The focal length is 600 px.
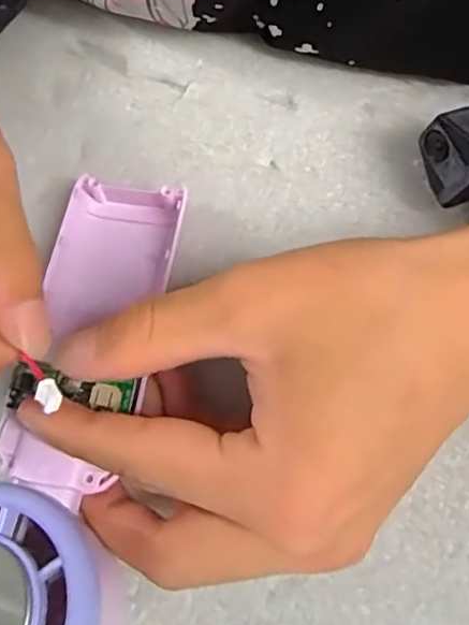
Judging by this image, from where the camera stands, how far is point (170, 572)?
17.2 centimetres

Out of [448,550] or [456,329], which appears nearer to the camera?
[456,329]

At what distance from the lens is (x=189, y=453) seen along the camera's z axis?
14.9 cm

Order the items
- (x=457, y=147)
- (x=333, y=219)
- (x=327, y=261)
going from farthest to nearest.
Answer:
(x=333, y=219), (x=457, y=147), (x=327, y=261)

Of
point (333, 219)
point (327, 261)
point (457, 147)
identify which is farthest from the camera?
point (333, 219)

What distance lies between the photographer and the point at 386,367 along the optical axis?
15.1cm

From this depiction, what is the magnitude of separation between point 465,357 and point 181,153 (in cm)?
13.3

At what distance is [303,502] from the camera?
142 mm

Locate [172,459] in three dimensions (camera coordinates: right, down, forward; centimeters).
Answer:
(-1.5, 3.4, 15.0)

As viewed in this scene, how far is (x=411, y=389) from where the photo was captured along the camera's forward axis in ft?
0.504

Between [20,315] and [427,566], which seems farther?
[427,566]

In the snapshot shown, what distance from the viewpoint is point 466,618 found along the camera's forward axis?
0.199m

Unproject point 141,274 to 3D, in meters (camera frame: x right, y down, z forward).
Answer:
(-0.035, -0.015, 0.219)

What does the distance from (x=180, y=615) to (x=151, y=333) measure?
0.096m

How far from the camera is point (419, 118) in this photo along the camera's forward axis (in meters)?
0.237

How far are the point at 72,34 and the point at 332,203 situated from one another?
0.439 feet

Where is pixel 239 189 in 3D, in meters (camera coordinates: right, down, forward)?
(0.002, -0.049, 0.230)

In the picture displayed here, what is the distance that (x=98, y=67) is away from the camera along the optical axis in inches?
9.48

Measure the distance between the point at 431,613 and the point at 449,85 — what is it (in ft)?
0.629

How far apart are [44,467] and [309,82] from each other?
17.2 centimetres

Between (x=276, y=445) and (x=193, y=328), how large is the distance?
1.35 inches

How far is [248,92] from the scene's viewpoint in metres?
0.234

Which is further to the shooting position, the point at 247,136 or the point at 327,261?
the point at 247,136
